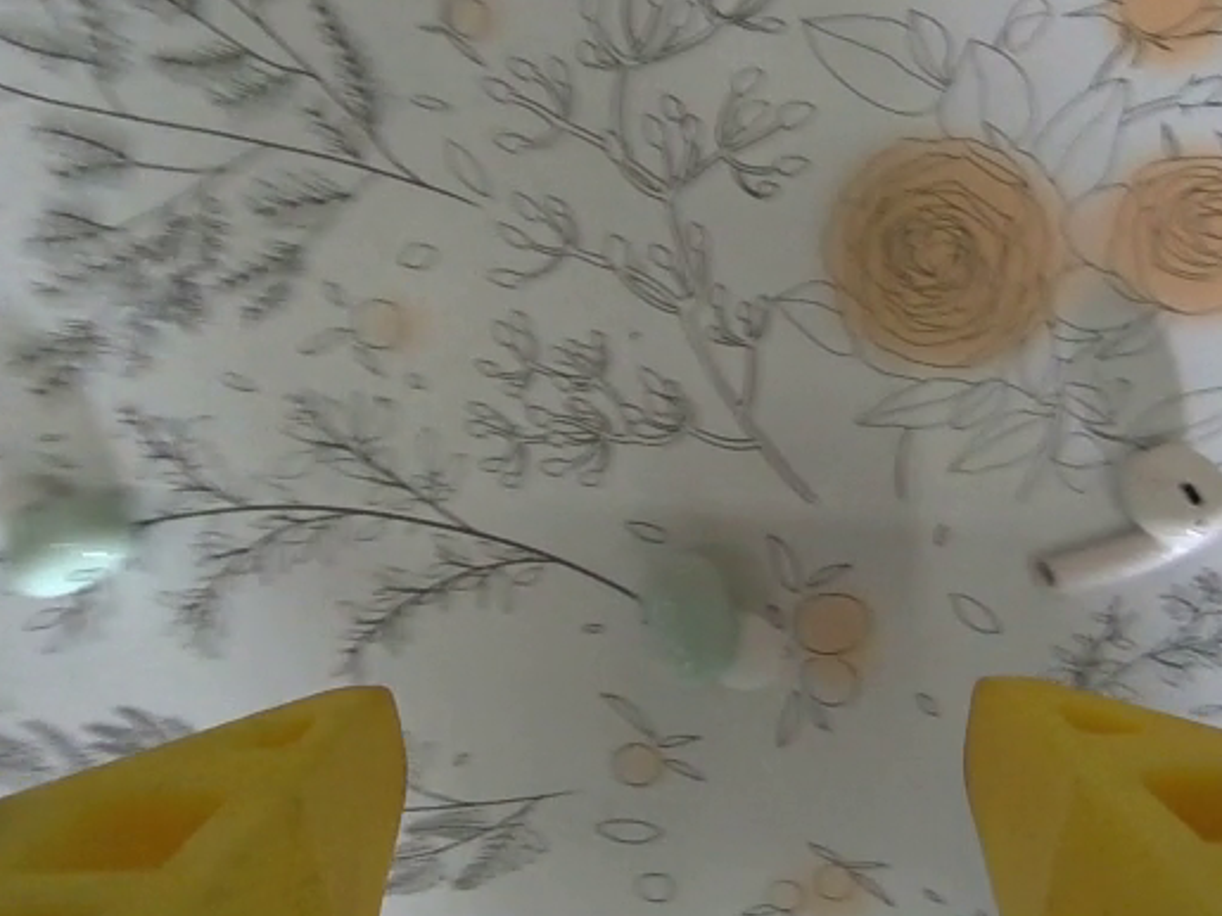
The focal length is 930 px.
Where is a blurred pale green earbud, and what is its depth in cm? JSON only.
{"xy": [62, 532], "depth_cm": 15.6}
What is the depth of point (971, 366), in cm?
15.5
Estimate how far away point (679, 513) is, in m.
0.160
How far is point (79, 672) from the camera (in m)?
0.170
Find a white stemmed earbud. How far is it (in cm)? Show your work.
Position in the image: (1142, 516)
Opposite edges: (1091, 587), (1206, 460)
Span in pixels = sqrt((1206 - 1091)**2 + (587 - 460)**2) = 171 px
Actual span ~ 2.7 cm
Depth = focal length * actual span / span in pixels = 930 * 2.7 / 171 = 14.7 cm
